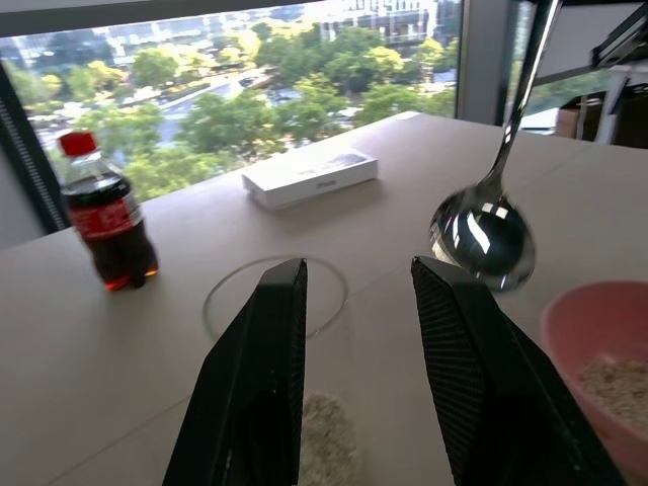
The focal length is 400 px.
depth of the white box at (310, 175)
~0.546 m
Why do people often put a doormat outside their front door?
It lets people wipe dirt and moisture off their shoes before going inside.
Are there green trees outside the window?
Yes, there are.
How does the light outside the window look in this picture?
It looks like bright daylight, with some of the outdoor view washed out.
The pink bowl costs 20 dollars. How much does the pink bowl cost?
The pink bowl costs 20 dollars.
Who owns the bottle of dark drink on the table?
I can't tell who owns the bottle from the photo.
